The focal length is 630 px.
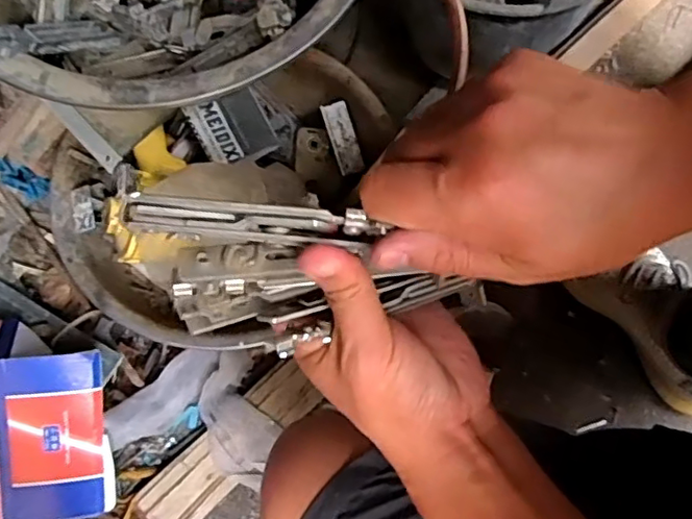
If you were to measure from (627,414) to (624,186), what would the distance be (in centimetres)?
60.7

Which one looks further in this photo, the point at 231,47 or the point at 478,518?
the point at 231,47

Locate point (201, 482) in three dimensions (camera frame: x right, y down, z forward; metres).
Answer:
(-0.164, 0.252, 0.709)

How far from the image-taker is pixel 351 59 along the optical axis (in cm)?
88.2

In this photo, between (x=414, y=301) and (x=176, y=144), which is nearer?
(x=414, y=301)

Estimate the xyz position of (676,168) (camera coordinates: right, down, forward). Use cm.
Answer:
(13.5, -3.7, 25.5)

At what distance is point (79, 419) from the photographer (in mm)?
652

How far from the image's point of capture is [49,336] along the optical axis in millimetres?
686

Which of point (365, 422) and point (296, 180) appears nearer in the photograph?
point (365, 422)

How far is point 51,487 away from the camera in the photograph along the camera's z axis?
0.656 m

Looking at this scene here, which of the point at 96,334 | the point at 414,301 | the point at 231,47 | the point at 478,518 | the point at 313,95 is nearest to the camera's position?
the point at 478,518

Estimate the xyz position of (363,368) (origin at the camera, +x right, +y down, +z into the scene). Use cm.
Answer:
(0.8, 5.3, 30.4)

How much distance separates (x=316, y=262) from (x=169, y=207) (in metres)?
0.073

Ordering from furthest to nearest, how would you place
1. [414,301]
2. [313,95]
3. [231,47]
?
1. [313,95]
2. [231,47]
3. [414,301]

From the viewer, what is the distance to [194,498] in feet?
2.321

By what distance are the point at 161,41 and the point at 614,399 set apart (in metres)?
0.647

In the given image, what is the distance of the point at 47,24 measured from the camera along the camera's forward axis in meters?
0.495

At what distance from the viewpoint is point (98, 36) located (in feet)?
1.744

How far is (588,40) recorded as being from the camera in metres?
0.887

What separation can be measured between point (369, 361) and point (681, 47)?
2.764ft

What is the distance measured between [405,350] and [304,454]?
0.728ft

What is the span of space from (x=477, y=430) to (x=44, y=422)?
0.492 m

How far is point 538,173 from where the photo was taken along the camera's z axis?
24.6 cm
